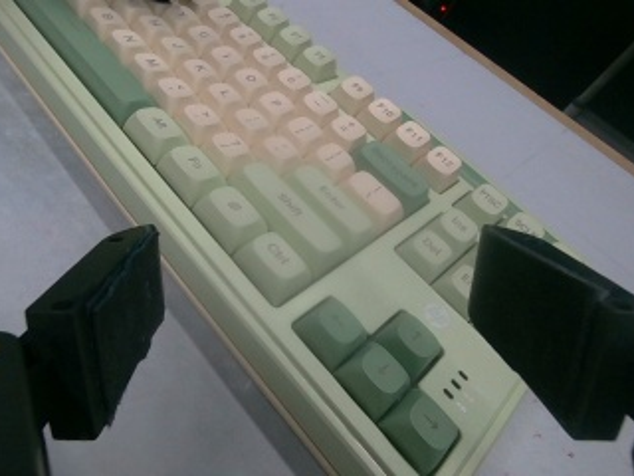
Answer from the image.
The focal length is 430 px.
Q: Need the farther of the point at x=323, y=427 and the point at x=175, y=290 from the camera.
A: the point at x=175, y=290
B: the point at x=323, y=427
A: A
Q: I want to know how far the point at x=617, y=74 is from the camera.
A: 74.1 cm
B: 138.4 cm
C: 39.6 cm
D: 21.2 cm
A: B
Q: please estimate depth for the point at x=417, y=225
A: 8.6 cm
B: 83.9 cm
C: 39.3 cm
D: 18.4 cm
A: D
